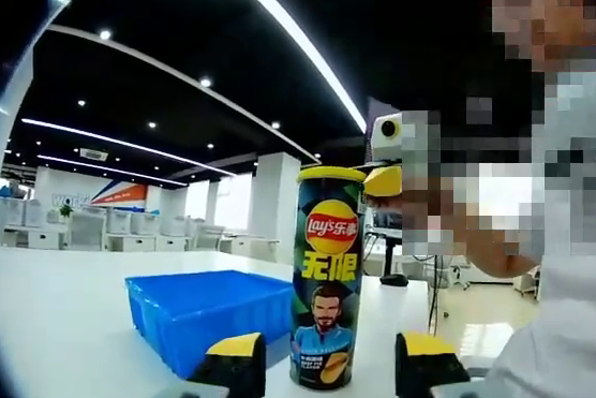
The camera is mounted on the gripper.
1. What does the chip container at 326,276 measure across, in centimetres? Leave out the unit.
5.8
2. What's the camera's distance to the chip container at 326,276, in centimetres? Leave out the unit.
18.1
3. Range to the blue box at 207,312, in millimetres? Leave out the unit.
177
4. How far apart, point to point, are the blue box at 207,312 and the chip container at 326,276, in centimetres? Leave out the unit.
11.8
